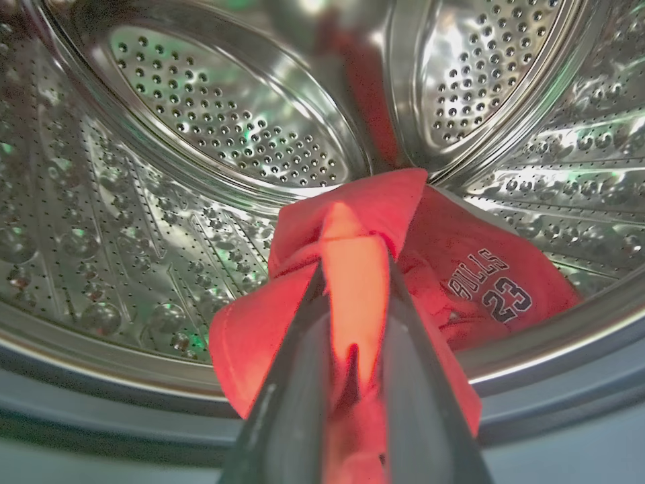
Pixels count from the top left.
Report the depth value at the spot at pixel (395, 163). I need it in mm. ~471 millimeters
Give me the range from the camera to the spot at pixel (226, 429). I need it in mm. ~184 millimeters
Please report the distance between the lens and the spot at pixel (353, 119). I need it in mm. ~446 millimeters
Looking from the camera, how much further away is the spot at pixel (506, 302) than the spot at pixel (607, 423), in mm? ~118 millimeters
